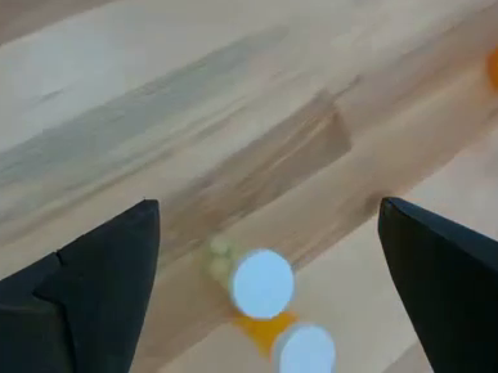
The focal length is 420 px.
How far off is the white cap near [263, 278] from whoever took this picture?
~17 centimeters
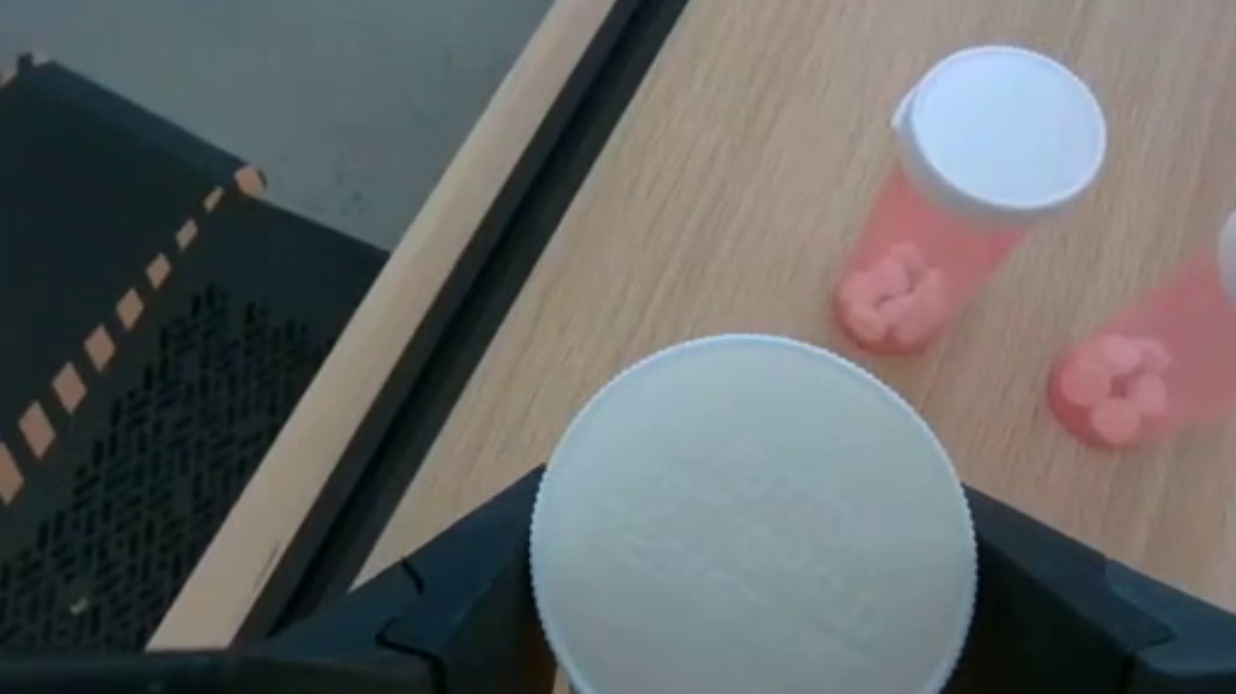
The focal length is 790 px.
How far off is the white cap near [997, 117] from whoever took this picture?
~10 centimeters
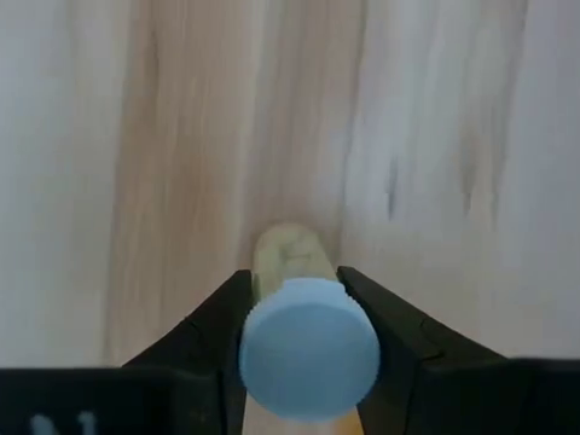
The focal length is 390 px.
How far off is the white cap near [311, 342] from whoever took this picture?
~8 centimeters
